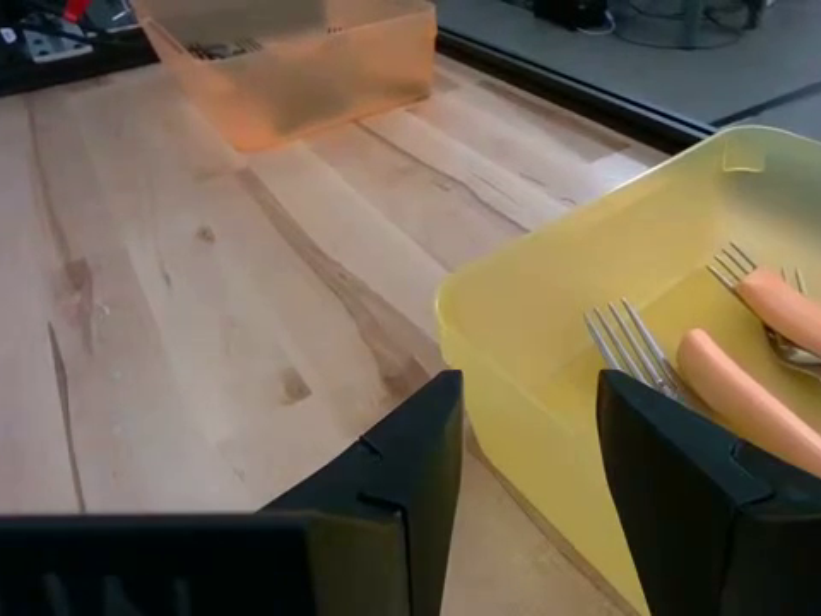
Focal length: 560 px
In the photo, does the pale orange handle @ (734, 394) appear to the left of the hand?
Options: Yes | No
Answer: No
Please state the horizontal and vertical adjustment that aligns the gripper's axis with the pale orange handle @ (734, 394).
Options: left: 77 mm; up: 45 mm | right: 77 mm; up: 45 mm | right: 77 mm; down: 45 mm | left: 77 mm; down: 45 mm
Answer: right: 77 mm; down: 45 mm
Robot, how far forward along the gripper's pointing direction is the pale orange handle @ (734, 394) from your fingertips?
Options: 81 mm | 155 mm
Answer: 81 mm
